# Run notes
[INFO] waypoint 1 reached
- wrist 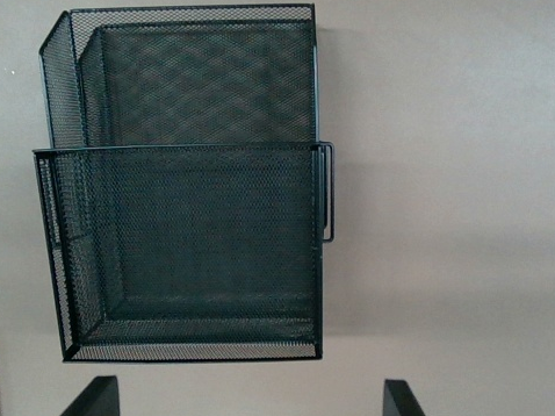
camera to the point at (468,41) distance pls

505 millimetres

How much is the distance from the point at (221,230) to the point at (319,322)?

177 millimetres

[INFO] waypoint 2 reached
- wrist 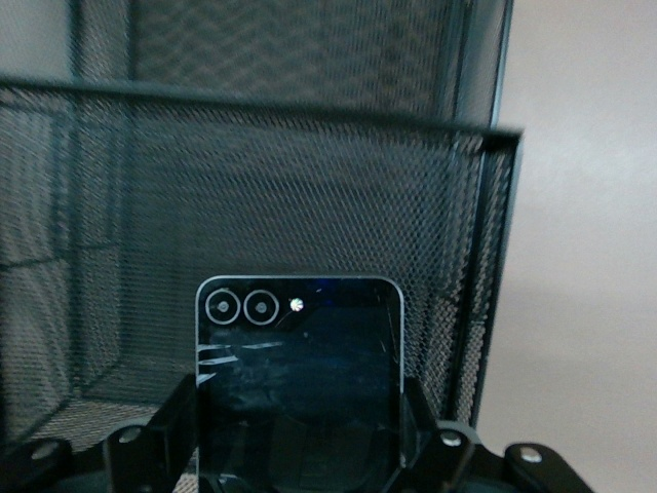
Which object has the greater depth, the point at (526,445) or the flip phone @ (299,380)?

The flip phone @ (299,380)

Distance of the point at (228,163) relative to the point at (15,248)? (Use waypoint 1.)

291 millimetres

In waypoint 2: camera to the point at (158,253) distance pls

313 millimetres

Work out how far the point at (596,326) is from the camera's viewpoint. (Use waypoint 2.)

333 millimetres

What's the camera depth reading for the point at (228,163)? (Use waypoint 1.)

531 millimetres

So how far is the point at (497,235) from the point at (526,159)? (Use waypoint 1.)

95 millimetres

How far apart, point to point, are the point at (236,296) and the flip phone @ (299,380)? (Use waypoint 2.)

37 millimetres

